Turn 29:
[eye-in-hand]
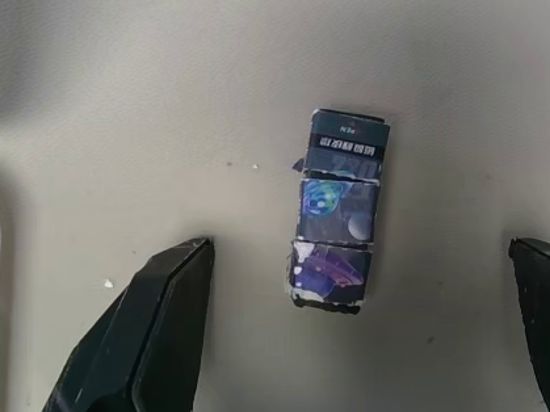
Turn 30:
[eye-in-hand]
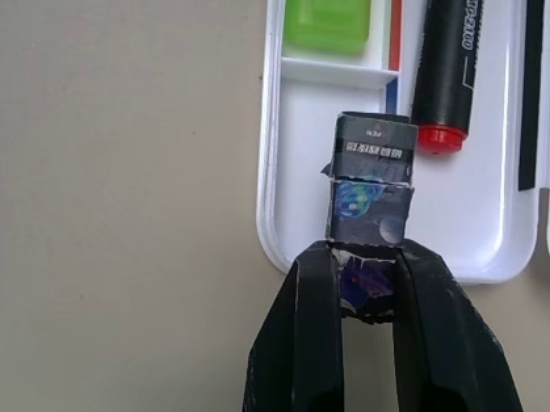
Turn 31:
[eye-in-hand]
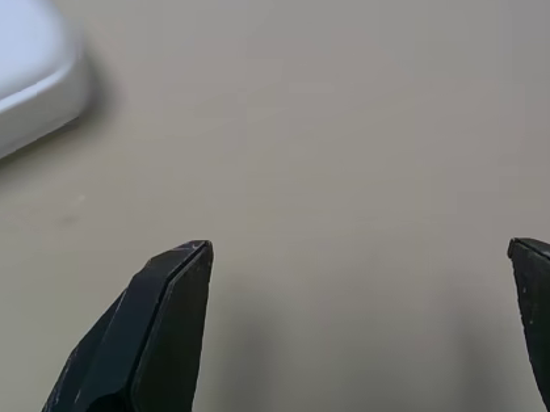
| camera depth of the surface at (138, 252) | 18.0 cm |
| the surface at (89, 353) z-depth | 8.7 cm |
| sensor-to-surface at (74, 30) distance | 20.0 cm |
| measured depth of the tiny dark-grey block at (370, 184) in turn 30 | 11.0 cm |
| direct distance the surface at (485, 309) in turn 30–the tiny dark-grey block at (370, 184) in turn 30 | 9.3 cm |
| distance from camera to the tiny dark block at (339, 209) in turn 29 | 11.0 cm |
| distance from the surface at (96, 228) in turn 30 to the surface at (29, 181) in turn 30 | 2.4 cm |
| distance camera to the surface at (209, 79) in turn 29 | 12.9 cm |
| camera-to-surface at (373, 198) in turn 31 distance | 20.2 cm |
